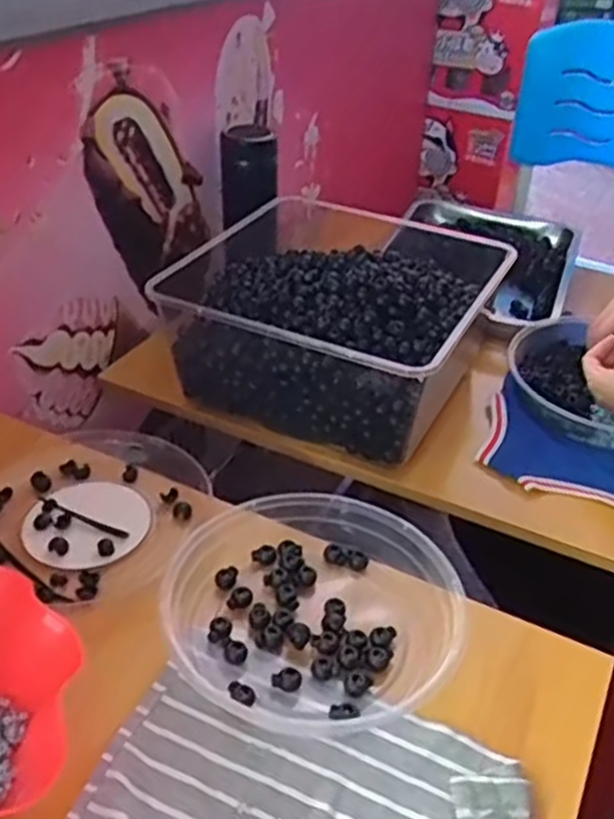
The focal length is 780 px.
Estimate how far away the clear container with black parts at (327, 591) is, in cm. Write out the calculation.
Endpoints: (160, 614), (465, 614)
Real span ~ 21.6 cm
Span in the image = 465 - 160 = 305 px
Depth = focal length * real span / span in the image = 780 * 21.6 / 305 = 55.2 cm
